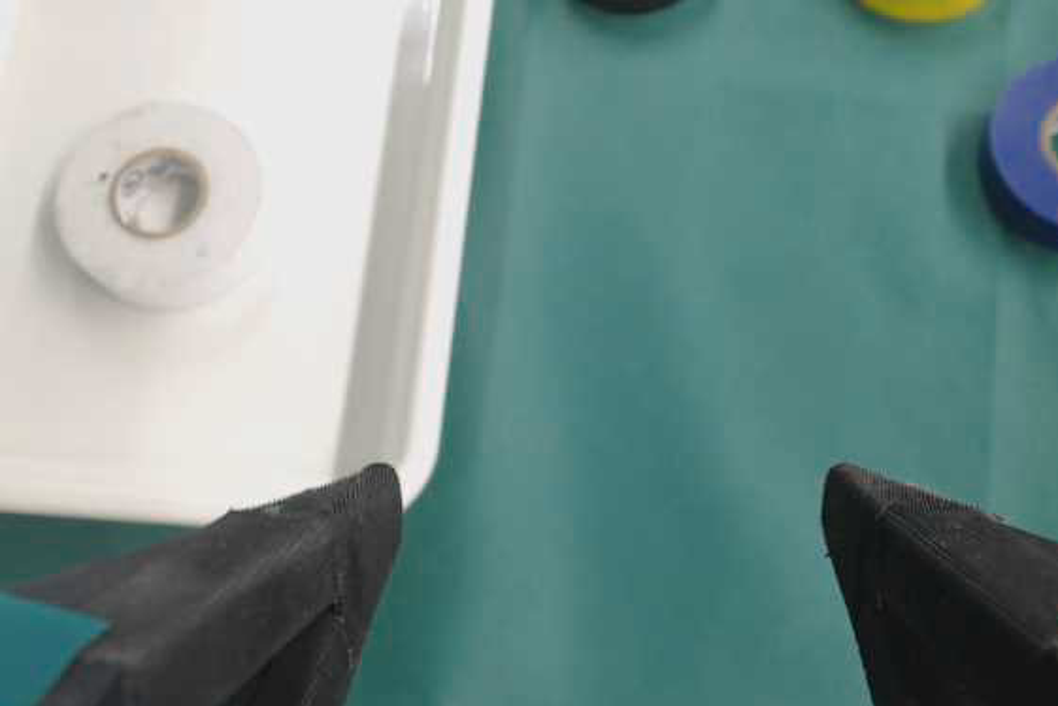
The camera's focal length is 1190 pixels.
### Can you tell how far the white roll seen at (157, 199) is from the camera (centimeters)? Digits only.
45.2

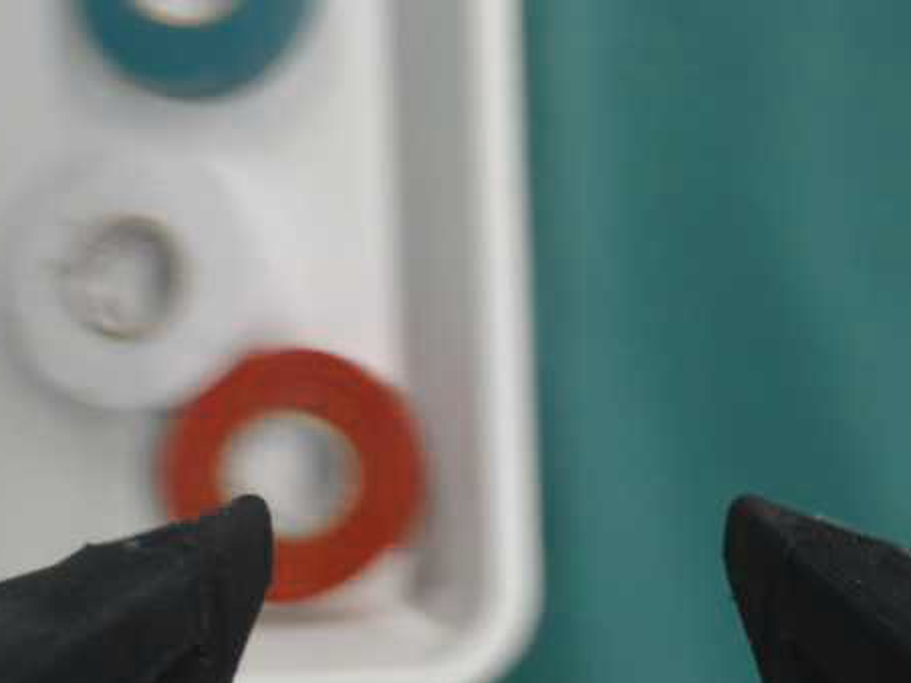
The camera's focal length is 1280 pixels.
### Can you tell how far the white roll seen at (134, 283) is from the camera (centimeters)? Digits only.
38.6

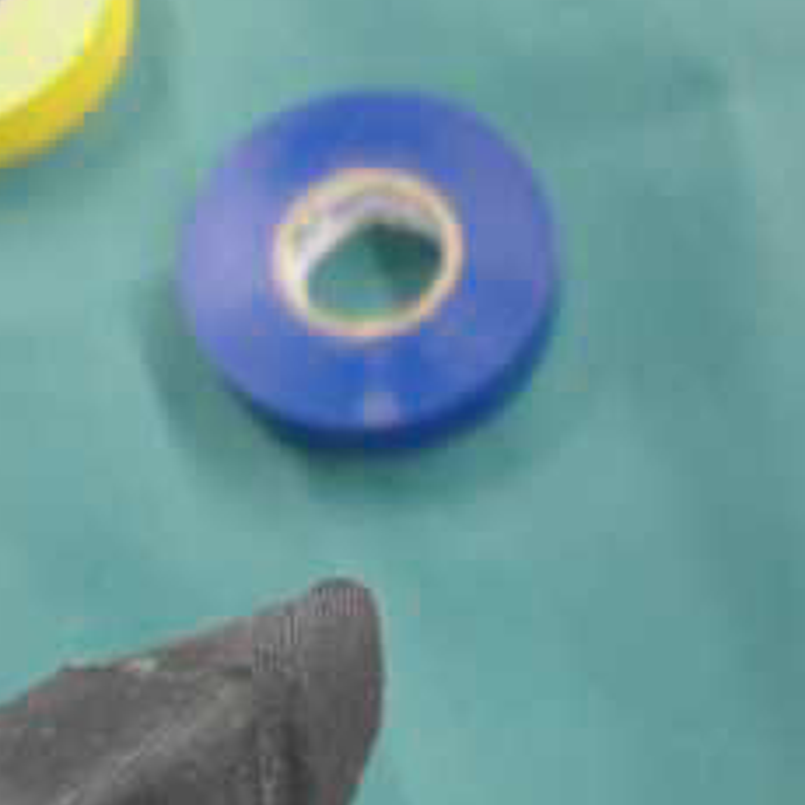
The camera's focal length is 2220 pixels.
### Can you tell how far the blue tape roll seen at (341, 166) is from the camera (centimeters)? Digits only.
46.0

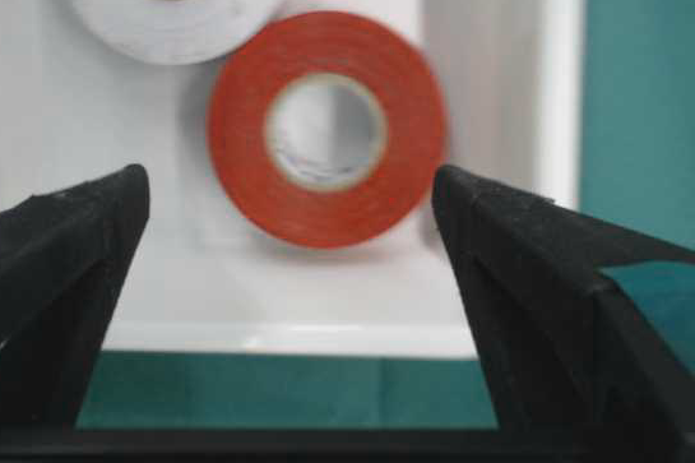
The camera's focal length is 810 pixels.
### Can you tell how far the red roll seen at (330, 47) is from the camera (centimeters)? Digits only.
24.5

